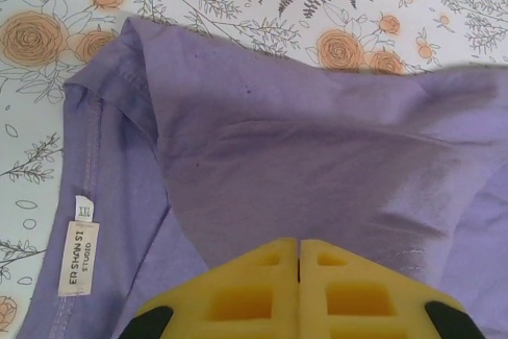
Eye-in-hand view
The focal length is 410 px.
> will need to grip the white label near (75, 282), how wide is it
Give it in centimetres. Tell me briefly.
1.7 cm or so.
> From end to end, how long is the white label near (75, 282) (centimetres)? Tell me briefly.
Probably 4.0 cm.
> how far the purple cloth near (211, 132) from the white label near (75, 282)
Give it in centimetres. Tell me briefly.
Estimated: 11.5 cm.
